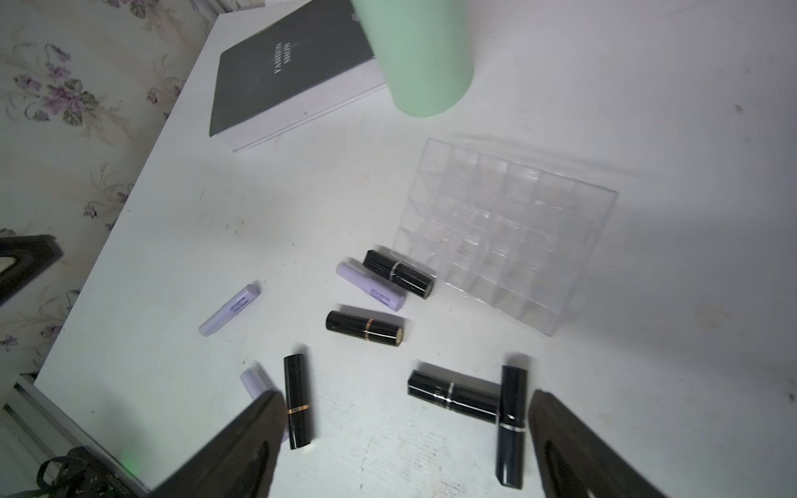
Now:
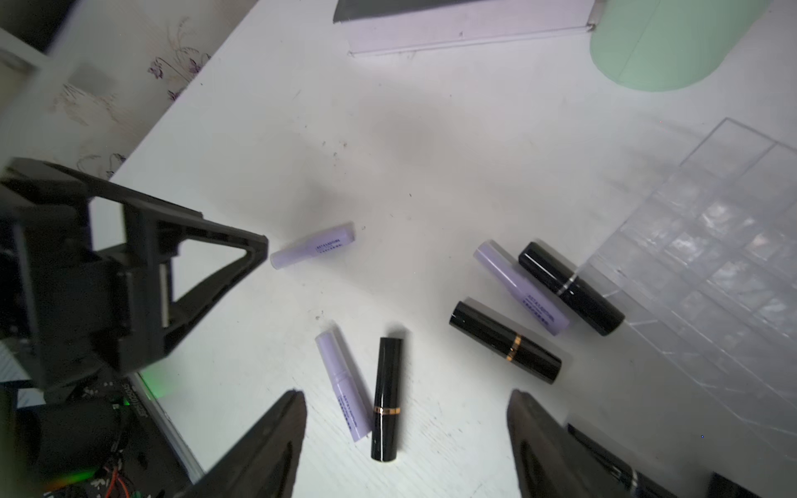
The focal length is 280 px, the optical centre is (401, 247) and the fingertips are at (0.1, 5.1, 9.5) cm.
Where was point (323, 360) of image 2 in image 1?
[248, 392]
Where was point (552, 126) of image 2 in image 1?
[375, 161]
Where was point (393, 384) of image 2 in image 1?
[298, 388]
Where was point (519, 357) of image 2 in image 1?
[372, 335]
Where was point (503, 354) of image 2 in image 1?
[363, 337]
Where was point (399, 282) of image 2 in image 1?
[294, 312]
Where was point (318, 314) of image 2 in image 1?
[244, 359]
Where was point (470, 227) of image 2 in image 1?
[333, 253]
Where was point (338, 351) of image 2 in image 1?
[259, 380]
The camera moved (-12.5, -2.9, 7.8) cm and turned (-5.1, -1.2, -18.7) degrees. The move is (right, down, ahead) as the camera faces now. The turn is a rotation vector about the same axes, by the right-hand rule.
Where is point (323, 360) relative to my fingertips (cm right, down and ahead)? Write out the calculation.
In image 1: (248, 392)
Lens distortion: small
With the camera's turn undone = (248, 392) rotated by (5.1, 1.2, 18.7) degrees = (228, 308)
Disparity in x = 228 - 323 = -95 px
Pixels from centre = 228 - 401 = -173 px
Depth = (focal length × move right - pixels from centre × move ahead) / disparity = (280 × (-12.5) - (-173) × 7.8) / (-95) = (-3500 - (-1349.4)) / (-95) = -2150.6 / (-95) = 22.6 cm
Right of the camera ≈ -6.3 cm
Down from the camera ≈ 8.5 cm
From the fingertips = (right, down, depth) - fingertips = (-6.3, 8.5, 22.6) - (0.1, 5.1, 9.5) = (-6.4, 3.4, 13.1) cm
Between the fingers? no
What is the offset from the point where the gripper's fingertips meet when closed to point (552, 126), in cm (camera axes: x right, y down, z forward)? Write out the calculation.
In image 1: (375, 161)
Lens distortion: small
With the camera's turn undone = (375, 161) rotated by (5.1, 1.2, 18.7) degrees = (414, 130)
Disparity in x = 414 - 552 = -138 px
Pixels from centre = 414 - 401 = 13 px
Depth = (focal length × move right - pixels from centre × move ahead) / disparity = (280 × (-12.5) - 13 × 7.8) / (-138) = (-3500 - 101.4) / (-138) = -3601.4 / (-138) = 26.1 cm
Right of the camera ≈ 14.1 cm
Down from the camera ≈ -10.6 cm
From the fingertips = (right, down, depth) - fingertips = (14.1, -10.6, 26.1) - (0.1, 5.1, 9.5) = (14.0, -15.7, 16.6) cm
Between the fingers? no
